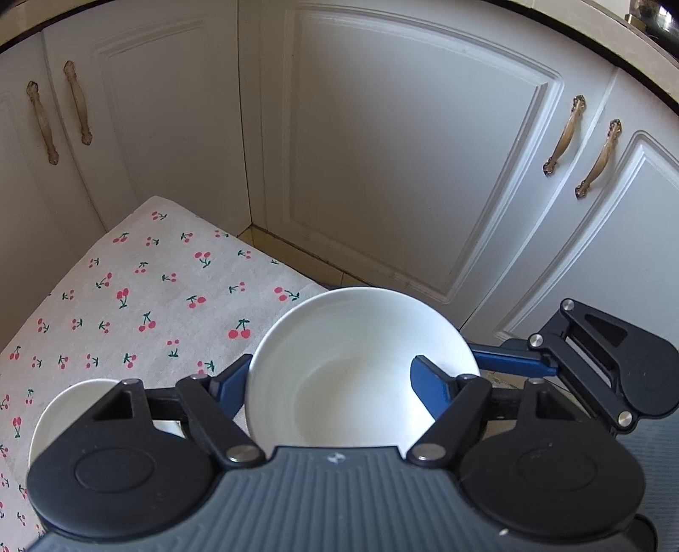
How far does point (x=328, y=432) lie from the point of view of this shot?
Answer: 14.1 centimetres.
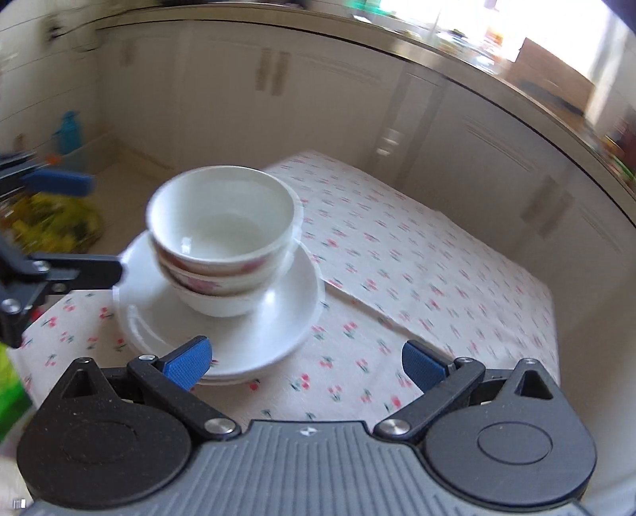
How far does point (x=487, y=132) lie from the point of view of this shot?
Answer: 55.2 centimetres.
